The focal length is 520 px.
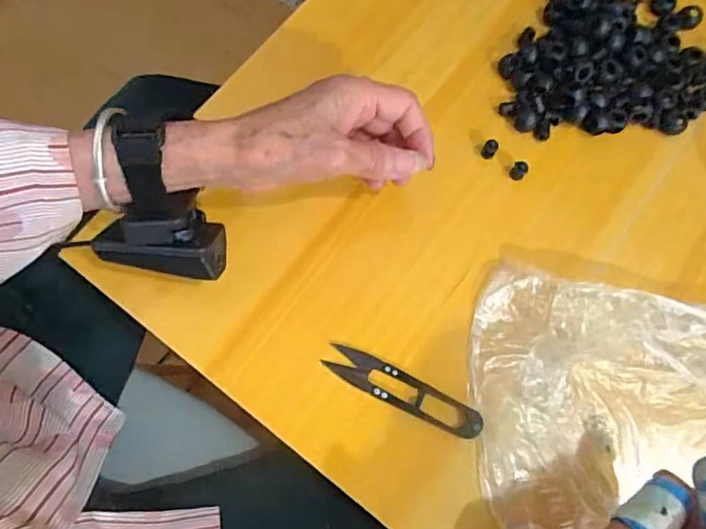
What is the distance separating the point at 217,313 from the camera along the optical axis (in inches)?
13.51

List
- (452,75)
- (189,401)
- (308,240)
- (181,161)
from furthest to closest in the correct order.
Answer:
(189,401) > (452,75) > (308,240) > (181,161)

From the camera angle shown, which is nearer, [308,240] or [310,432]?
[310,432]

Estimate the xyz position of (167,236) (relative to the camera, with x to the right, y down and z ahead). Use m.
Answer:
(-0.102, -0.016, 0.285)

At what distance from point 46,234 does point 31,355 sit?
12.0 cm

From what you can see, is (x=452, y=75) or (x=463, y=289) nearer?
(x=463, y=289)

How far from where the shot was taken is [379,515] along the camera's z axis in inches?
12.05

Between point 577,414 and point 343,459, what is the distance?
0.146 m

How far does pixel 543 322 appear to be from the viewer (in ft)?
1.084

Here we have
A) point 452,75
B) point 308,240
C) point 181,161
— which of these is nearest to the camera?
point 181,161

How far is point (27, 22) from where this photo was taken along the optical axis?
0.990 meters

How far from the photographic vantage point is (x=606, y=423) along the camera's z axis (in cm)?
31.9

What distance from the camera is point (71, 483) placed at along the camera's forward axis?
31.1 cm

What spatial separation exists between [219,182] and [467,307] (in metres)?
0.175

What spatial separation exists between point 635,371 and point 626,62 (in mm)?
221

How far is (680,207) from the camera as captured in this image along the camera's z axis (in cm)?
36.1

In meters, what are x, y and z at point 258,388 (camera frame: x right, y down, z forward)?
(-0.060, 0.079, 0.328)

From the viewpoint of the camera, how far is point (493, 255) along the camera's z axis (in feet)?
1.161

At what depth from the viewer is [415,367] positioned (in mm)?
328

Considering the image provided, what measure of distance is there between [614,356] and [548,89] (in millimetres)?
191

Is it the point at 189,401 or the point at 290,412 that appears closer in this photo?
the point at 290,412

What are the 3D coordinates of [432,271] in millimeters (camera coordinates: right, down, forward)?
(54, 4, 351)

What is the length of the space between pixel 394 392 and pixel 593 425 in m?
0.123
